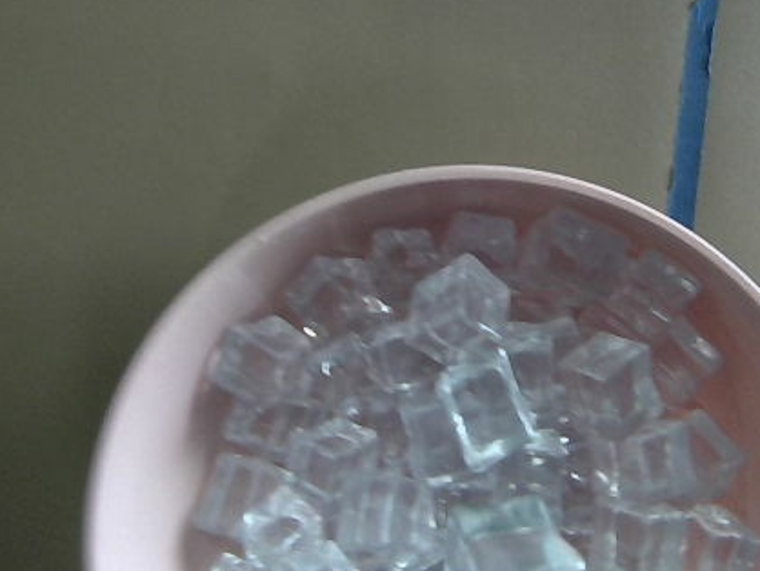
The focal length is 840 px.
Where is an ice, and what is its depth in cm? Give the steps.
Location: (257, 353)
Edge pixels: (234, 393), (279, 318)
Apparent span = √((279 - 234)² + (393 - 318)²) = 87 px
Real span ≈ 2.6 cm
Distance = focal length · real span / apparent span = 840 · 2.6 / 87 = 25.1 cm
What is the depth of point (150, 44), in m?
0.31
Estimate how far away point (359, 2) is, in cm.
31.4
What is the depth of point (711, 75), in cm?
31.3
